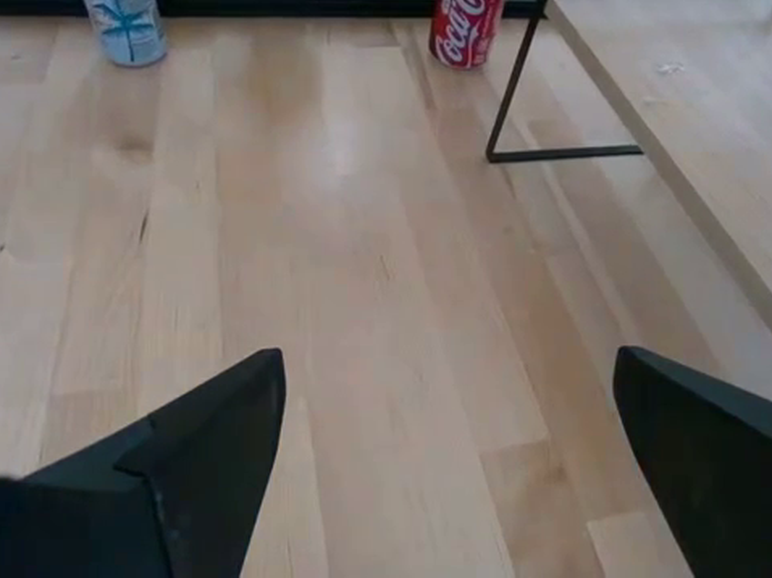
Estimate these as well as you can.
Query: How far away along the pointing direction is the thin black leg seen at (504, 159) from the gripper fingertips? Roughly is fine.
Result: That'd be 15 inches.
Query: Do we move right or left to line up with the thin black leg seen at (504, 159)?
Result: My answer: right.
